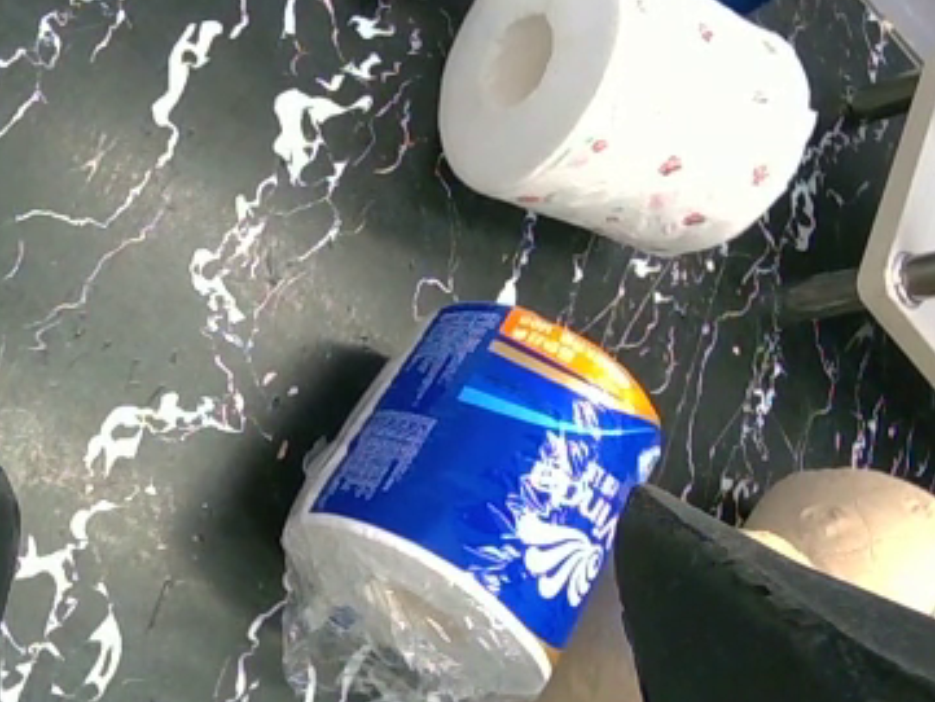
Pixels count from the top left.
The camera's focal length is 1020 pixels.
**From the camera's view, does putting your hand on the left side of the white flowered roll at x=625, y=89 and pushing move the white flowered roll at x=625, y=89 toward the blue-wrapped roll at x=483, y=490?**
no

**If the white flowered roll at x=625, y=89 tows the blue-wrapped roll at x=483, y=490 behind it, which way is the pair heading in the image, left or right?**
right

